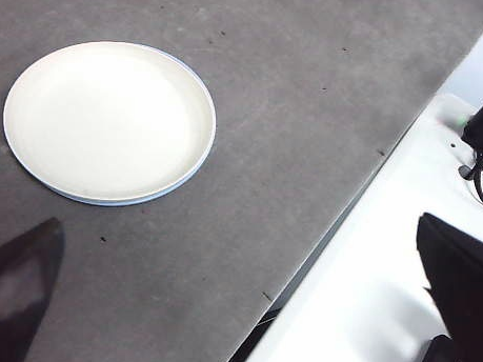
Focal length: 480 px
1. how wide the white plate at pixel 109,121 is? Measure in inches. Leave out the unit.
8.2
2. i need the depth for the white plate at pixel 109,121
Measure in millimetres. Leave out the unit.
504
